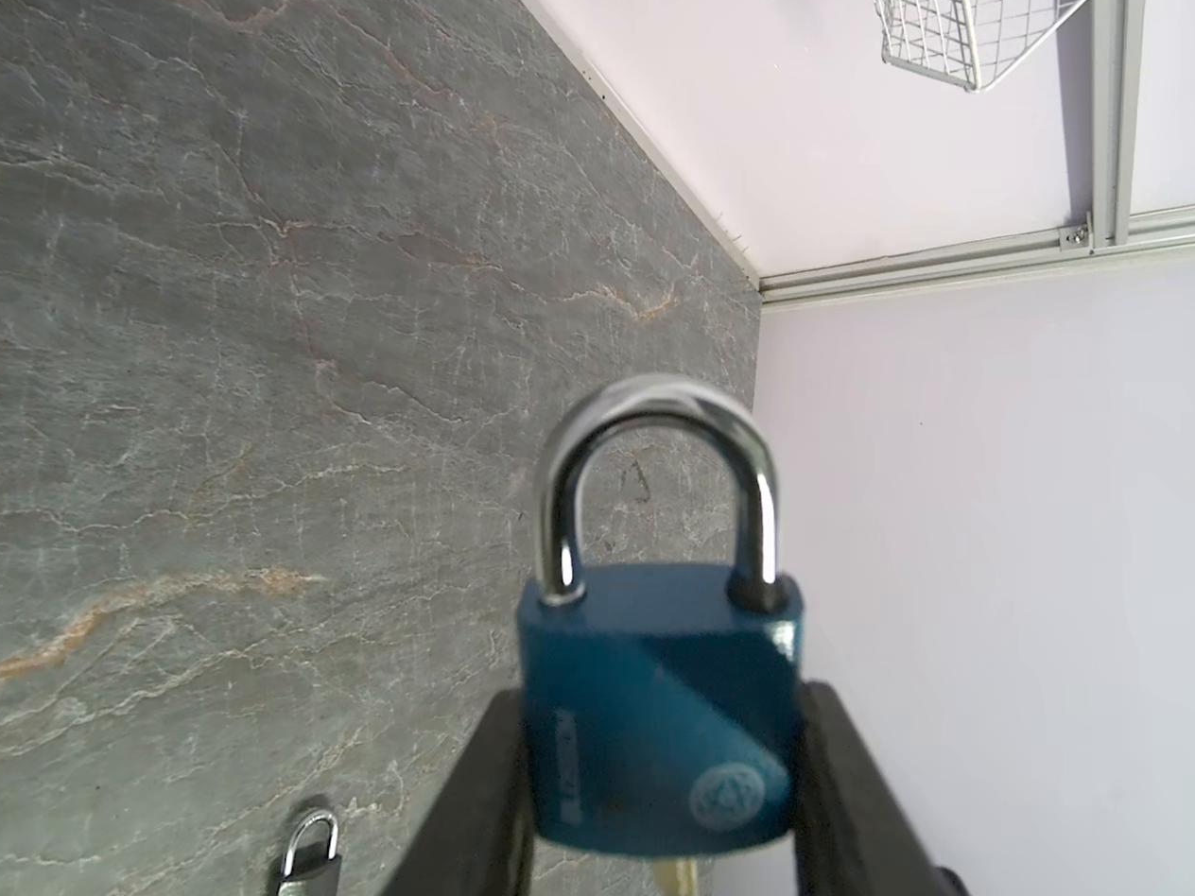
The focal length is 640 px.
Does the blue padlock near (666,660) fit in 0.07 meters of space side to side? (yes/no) yes
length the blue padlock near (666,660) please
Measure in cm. 5.9 centimeters
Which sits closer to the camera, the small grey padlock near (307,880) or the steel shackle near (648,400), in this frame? the steel shackle
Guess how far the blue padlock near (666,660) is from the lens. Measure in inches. 3.1 inches
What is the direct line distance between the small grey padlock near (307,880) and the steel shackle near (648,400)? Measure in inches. 14.0 inches
